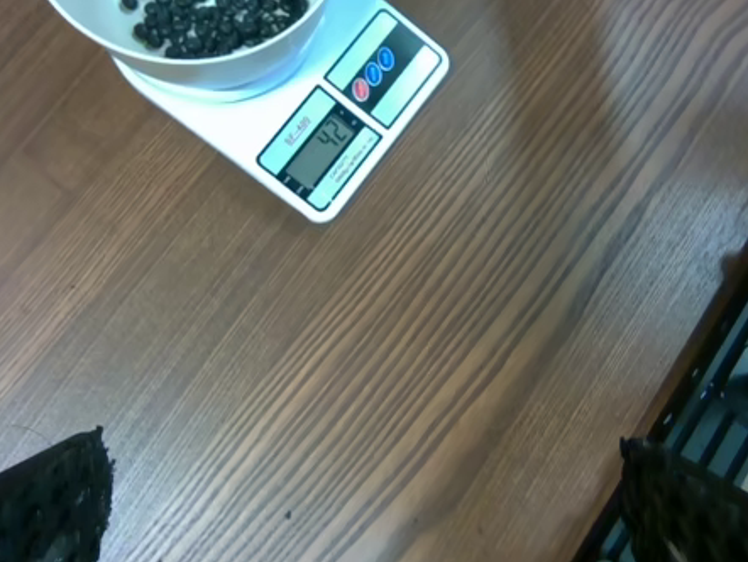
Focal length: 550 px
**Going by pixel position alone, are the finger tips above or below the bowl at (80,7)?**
below

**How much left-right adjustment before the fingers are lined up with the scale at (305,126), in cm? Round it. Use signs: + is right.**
-5

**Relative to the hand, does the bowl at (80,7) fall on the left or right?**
left

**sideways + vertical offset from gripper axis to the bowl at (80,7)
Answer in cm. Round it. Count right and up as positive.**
-16, 7

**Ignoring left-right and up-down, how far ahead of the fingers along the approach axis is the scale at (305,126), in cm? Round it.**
29

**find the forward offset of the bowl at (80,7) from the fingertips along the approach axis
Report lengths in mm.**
255

